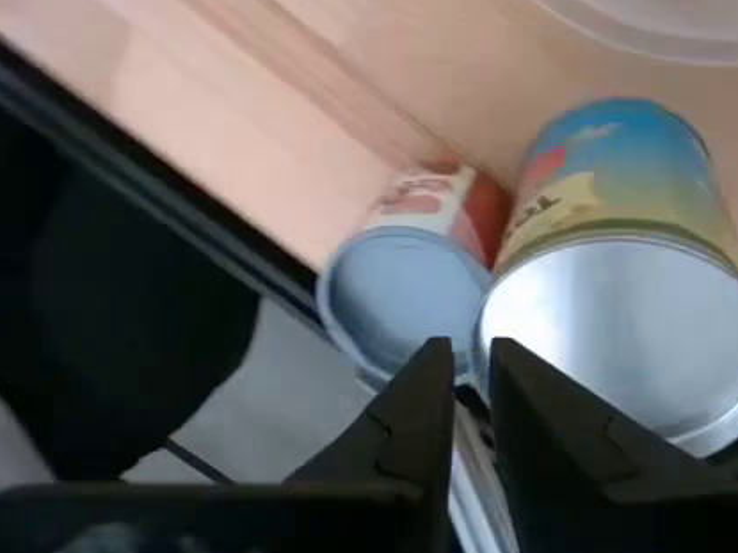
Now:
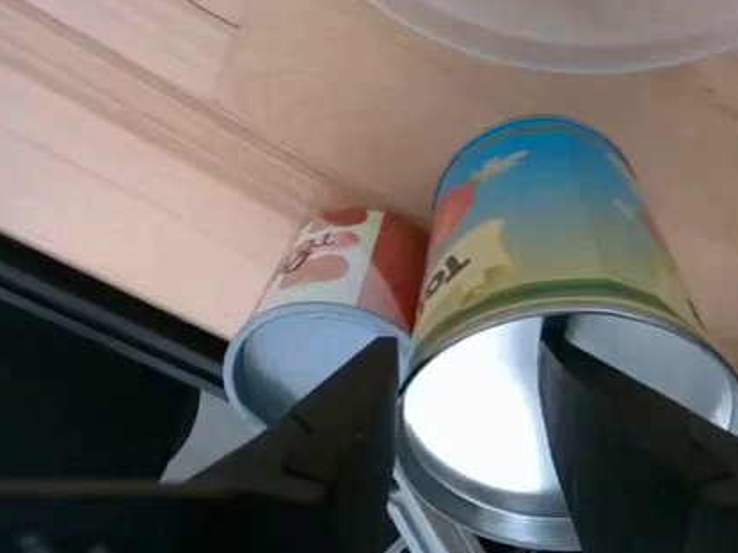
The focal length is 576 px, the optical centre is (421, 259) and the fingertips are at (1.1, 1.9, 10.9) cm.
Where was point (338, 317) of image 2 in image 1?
[428, 247]
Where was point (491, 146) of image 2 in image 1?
[588, 116]
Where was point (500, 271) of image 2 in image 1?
[587, 208]
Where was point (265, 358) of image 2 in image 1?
[359, 275]
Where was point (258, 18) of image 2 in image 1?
out of view
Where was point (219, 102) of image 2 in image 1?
[348, 50]
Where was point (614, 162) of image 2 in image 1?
[696, 147]
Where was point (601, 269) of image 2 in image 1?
[676, 217]
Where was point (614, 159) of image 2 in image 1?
[696, 144]
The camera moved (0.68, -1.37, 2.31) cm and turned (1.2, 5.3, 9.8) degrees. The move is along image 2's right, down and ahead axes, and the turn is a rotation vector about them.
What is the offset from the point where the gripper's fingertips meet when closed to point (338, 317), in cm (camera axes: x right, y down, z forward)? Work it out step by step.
In image 1: (428, 247)
Lens distortion: small
Without the rotation = (428, 247) rotated by (-1.2, -5.3, -9.8) degrees = (374, 263)
Disparity in y = 263 − 317 = -54 px
Pixels from centre = 263 − 259 = 4 px
Depth = (focal length × move down − pixels from centre × move ahead) / disparity = (576 × (-1.37) − 4 × 2.31) / (-54) = (-789.12 − 9.24) / (-54) = -798.36 / (-54) = 14.8 cm
Right of the camera = (x − centre x) × depth / focal length = (338 − 421) × 14.8 / 576 = -2.1 cm
Down from the camera = (y − centre y) × depth / focal length = (317 − 259) × 14.8 / 576 = 1.5 cm
Offset = (right, down, depth) − fingertips = (-2.1, 1.5, 14.8) − (1.1, 1.9, 10.9) = (-3.2, -0.4, 3.9) cm
If I closed now, would that point be between the fingertips? no
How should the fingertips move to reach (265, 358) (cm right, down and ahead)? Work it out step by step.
In image 1: (359, 275)
Lens distortion: small
Without the rotation = (359, 275) rotated by (-1.2, -5.3, -9.8) degrees = (309, 302)
Disparity in y = 302 − 358 = -56 px
Pixels from centre = 302 − 259 = 43 px
Depth = (focal length × move down − pixels from centre × move ahead) / disparity = (576 × (-1.37) − 43 × 2.31) / (-56) = (-789.12 − 99.33) / (-56) = -888.45 / (-56) = 15.9 cm
Right of the camera = (x − centre x) × depth / focal length = (265 − 421) × 15.9 / 576 = -4.3 cm
Down from the camera = (y − centre y) × depth / focal length = (358 − 259) × 15.9 / 576 = 2.7 cm
Offset = (right, down, depth) − fingertips = (-4.3, 2.7, 15.9) − (1.1, 1.9, 10.9) = (-5.4, 0.8, 5.0) cm
If I closed now, would that point be between the fingertips? no
